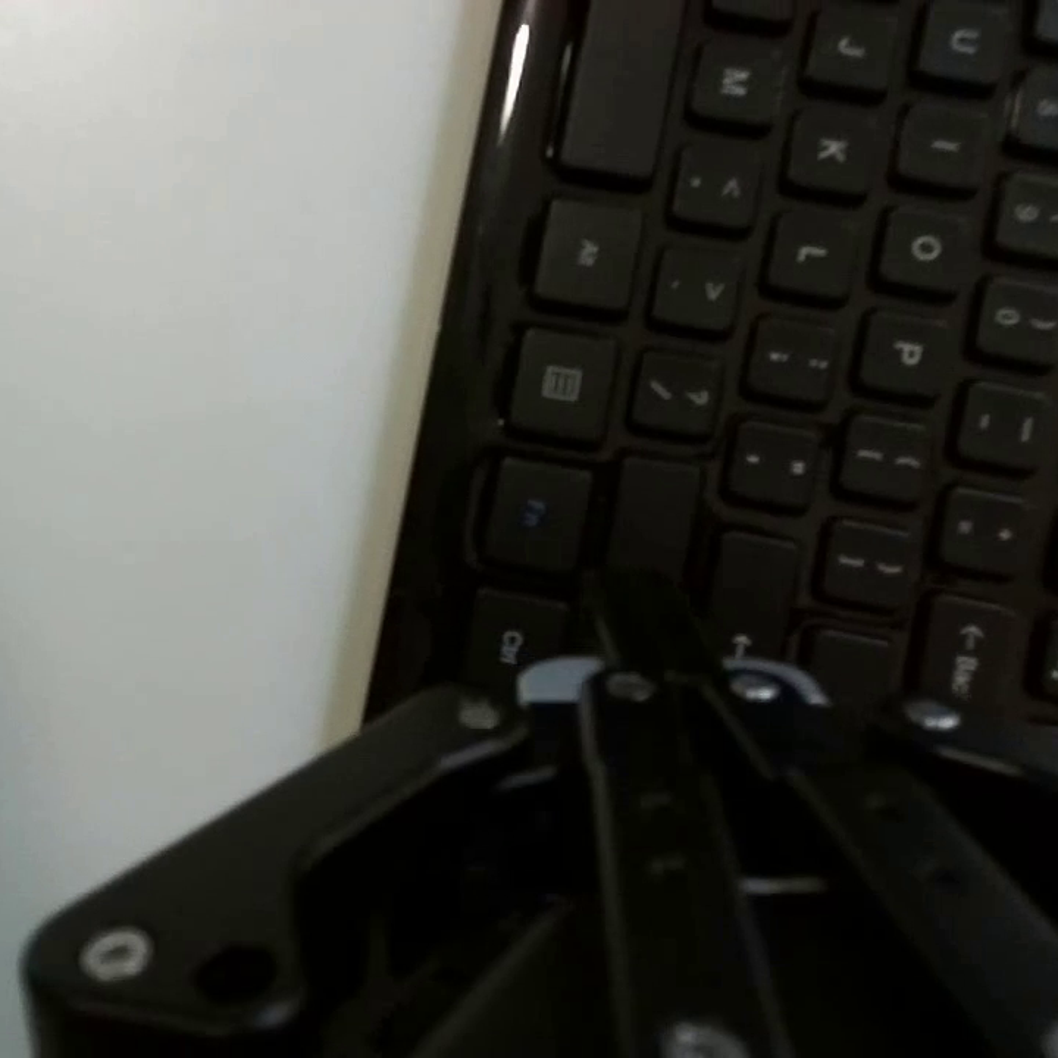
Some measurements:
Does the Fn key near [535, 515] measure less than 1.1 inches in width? yes
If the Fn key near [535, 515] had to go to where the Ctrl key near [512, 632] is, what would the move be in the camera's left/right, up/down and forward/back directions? left: 0.2 inches, down: 0.8 inches, back: 0.0 inches
